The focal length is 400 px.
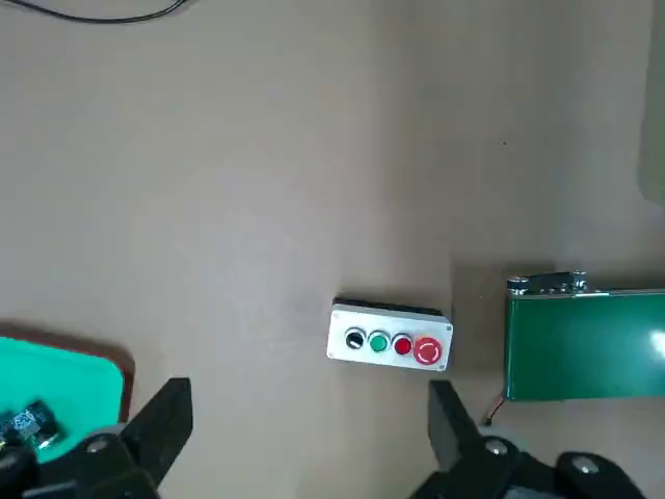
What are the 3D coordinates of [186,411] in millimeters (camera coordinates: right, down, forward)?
(-52, 55, 141)

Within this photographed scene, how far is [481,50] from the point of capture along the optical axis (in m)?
0.563

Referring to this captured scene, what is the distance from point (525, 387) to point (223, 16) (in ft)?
2.220

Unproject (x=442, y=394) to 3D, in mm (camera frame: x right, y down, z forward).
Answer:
(34, 44, 126)

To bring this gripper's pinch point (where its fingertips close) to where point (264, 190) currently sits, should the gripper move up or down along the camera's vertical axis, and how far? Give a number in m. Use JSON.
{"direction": "up", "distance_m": 0.146}

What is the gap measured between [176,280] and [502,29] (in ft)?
1.964

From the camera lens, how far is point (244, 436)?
0.662 meters

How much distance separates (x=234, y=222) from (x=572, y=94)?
52.4cm

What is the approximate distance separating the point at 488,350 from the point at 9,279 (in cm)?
75.7

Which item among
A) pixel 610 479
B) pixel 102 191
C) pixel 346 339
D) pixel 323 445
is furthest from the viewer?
pixel 323 445

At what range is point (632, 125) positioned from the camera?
57.8cm

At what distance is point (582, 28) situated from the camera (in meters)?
0.557

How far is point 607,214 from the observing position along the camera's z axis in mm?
599

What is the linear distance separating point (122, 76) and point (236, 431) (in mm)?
572

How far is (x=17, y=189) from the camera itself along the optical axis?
59.9 cm

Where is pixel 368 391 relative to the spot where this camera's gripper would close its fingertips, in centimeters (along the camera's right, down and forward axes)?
(6.3, 16.8, 49.1)

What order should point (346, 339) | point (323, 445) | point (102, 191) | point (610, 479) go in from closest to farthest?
1. point (610, 479)
2. point (346, 339)
3. point (102, 191)
4. point (323, 445)

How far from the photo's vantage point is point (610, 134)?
22.83 inches

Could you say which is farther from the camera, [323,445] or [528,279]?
[323,445]

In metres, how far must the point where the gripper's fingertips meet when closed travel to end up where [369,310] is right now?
0.427

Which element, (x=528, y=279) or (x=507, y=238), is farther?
(x=507, y=238)

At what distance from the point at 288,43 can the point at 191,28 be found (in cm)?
13.7

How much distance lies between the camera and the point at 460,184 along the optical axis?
594mm

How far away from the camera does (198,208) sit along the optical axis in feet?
1.976

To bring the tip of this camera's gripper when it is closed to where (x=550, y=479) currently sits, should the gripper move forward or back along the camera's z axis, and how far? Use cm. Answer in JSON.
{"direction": "back", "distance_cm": 6.4}

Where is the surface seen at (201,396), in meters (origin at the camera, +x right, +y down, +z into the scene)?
(-0.216, 0.229, 0.651)
